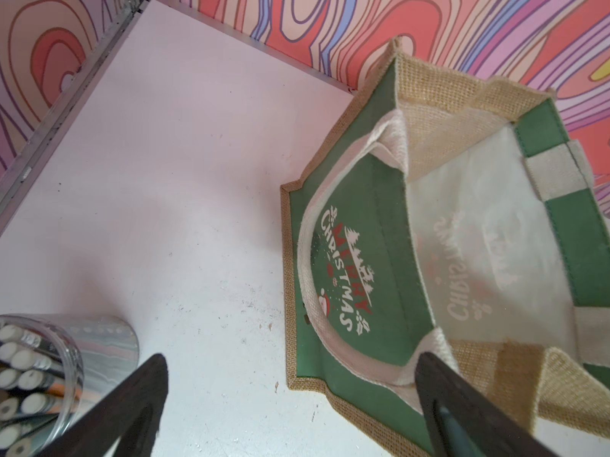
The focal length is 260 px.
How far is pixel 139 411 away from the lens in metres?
0.08

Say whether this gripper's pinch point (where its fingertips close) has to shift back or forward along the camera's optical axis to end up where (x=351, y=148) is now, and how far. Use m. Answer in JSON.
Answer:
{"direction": "forward", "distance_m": 0.079}

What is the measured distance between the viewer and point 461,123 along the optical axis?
242 mm

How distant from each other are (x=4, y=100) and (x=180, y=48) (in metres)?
0.23

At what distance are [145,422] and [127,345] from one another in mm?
209

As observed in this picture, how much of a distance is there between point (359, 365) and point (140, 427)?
0.439 ft

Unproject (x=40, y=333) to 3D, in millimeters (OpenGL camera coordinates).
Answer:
(-146, -54, -133)

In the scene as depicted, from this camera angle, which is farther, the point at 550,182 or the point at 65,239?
the point at 65,239

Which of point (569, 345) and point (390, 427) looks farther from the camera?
point (569, 345)

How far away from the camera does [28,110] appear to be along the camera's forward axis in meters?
0.31

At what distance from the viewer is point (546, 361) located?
152mm

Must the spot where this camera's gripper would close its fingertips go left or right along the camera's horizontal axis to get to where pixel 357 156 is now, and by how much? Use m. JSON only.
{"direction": "right", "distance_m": 0.038}

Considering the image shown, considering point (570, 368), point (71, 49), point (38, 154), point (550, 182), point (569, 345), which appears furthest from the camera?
point (71, 49)

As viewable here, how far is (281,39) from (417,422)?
535mm

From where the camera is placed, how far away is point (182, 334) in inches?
11.21

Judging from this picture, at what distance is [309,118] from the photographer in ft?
1.42

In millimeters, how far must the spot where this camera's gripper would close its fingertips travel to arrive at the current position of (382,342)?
110

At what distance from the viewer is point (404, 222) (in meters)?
0.14

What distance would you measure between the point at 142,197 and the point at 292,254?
7.99 inches

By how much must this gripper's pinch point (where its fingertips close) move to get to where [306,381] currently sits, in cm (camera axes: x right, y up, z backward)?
(0.6, -12.0, -21.1)

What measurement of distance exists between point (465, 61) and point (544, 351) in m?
0.46

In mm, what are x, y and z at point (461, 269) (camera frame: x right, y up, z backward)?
(175, -43, -300)

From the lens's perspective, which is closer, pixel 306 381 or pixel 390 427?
pixel 390 427

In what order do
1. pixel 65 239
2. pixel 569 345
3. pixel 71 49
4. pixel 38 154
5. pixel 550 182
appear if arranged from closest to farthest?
pixel 569 345, pixel 550 182, pixel 65 239, pixel 38 154, pixel 71 49

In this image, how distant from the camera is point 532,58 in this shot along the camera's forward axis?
42.7cm

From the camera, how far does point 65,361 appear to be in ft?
0.45

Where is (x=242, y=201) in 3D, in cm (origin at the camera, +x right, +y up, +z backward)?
(-8.8, 3.5, -35.2)
